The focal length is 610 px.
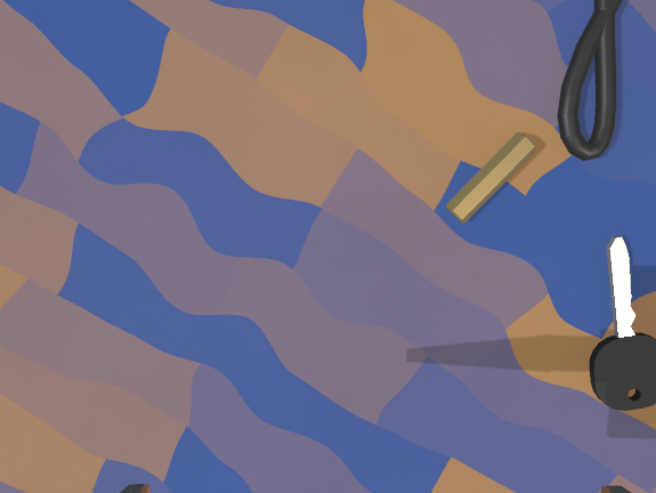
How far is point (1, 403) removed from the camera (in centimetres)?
19.6

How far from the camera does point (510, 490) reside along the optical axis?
19.8cm

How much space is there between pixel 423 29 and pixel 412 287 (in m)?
0.077

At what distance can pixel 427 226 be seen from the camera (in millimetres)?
187

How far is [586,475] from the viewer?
0.197 meters

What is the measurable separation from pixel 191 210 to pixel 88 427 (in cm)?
7.7

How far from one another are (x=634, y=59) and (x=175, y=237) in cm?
14.8

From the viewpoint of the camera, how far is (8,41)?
0.595 feet

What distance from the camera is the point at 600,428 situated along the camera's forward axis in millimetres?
195

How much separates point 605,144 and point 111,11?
150 mm

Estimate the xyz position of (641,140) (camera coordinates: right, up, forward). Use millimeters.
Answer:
(95, 32, 183)

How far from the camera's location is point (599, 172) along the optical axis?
0.605ft

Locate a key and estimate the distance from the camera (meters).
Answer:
(626, 348), 0.188 meters

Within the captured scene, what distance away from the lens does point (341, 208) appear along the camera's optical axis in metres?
0.187

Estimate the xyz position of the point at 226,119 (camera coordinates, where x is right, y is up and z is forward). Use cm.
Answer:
(-3.0, 3.8, 18.4)
